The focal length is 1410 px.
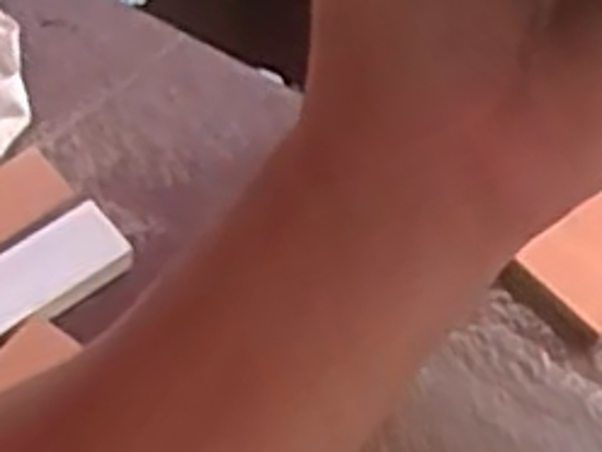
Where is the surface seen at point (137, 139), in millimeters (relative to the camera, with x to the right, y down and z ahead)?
(-99, -52, 849)

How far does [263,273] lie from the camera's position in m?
0.345

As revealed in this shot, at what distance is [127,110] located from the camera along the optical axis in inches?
33.45

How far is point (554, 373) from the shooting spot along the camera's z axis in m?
1.172

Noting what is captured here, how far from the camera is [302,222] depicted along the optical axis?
0.339m

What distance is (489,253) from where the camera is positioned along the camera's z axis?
1.104ft

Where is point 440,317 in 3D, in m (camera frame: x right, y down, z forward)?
(0.034, 0.022, 0.343)

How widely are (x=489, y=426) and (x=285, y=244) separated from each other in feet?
2.720

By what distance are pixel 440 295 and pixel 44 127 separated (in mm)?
536

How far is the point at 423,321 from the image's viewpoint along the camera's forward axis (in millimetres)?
342

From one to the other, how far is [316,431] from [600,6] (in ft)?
0.406

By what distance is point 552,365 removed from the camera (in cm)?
117.6

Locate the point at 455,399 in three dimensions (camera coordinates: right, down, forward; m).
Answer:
(0.125, 0.141, 1.157)

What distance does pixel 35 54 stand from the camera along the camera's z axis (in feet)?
2.864

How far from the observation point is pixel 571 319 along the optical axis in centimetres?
119.5
